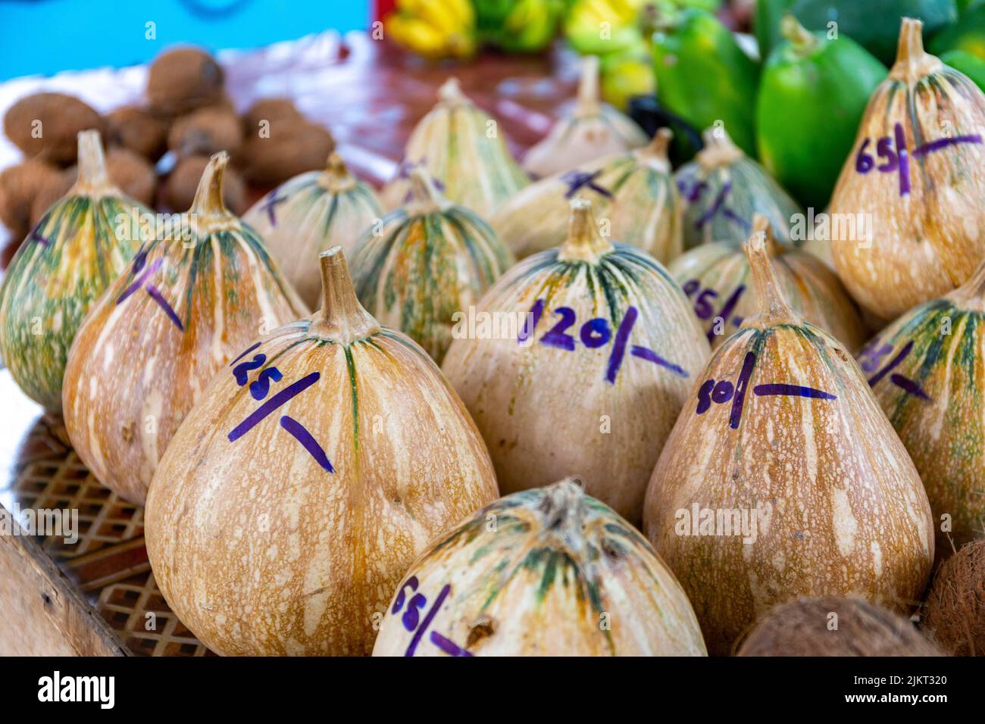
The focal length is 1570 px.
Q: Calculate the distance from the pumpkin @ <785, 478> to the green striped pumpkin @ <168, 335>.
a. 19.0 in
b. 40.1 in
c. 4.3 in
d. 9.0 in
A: a.
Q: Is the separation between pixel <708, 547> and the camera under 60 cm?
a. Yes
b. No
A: b.
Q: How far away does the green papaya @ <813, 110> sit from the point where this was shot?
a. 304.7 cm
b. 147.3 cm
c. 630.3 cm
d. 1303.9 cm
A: b.
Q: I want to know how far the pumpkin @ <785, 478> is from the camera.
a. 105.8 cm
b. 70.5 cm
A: a.
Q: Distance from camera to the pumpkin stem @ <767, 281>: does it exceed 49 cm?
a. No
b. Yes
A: b.
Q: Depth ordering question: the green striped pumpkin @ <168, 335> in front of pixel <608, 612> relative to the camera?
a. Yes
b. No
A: b.
